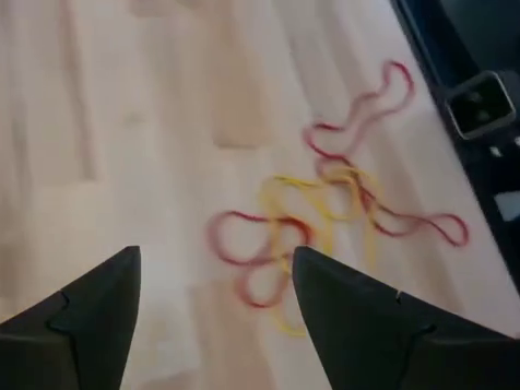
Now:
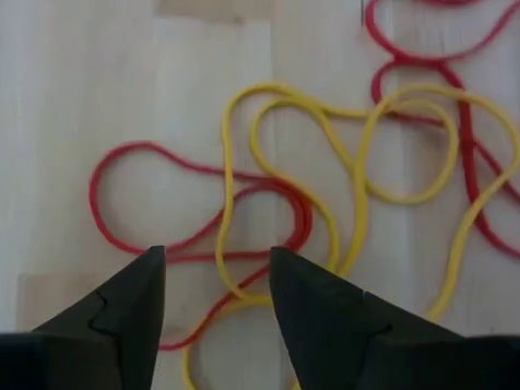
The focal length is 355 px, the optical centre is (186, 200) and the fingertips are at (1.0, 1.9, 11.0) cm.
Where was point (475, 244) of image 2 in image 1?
[376, 233]
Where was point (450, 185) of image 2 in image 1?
[359, 208]
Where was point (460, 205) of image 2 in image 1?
[365, 217]
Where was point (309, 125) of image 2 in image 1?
[297, 191]
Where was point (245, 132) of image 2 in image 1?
[272, 199]
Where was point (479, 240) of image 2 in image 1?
[377, 231]
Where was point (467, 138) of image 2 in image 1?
[359, 187]
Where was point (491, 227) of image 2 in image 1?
[380, 224]
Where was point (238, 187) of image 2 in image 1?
[277, 225]
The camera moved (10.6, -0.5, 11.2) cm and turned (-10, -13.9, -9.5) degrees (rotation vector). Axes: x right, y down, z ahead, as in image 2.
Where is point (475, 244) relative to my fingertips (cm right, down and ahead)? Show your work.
Same point in image 1: (376, 233)
Lens distortion: small
Corrected for the turn = (376, 233) rotated by (10, 13.9, 9.5) degrees = (498, 216)
Parallax in y = 216 - 244 = -28 px
Pixels from centre = 216 - 200 = 16 px
Depth = (focal length * move down - pixels from centre * move ahead) / parallax = (355 * (-0.5) - 16 * 11.2) / (-28) = (-177.5 - 179.2) / (-28) = -356.7 / (-28) = 12.7 cm
Right of the camera ≈ 10.5 cm
Down from the camera ≈ 1.6 cm
From the fingertips = (right, down, depth) - fingertips = (10.5, 1.6, 12.7) - (1.0, 1.9, 11.0) = (9.5, -0.3, 1.7) cm
If I closed now, would that point be between the fingertips? no
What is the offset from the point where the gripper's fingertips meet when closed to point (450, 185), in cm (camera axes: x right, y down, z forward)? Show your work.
Same point in image 1: (359, 208)
Lens distortion: small
Corrected for the turn = (359, 208) rotated by (10, 13.9, 9.5) degrees = (484, 183)
Parallax in x = 484 - 450 = 34 px
Pixels from centre = 484 - 186 = 298 px
Depth = (focal length * move right - pixels from centre * move ahead) / parallax = (355 * 10.6 - 298 * 11.2) / 34 = (3763 - 3337.6) / 34 = 425.4 / 34 = 12.5 cm
Right of the camera ≈ 9.5 cm
Down from the camera ≈ -0.5 cm
From the fingertips = (right, down, depth) - fingertips = (9.5, -0.5, 12.5) - (1.0, 1.9, 11.0) = (8.5, -2.4, 1.5) cm
If I closed now, would that point be between the fingertips? no
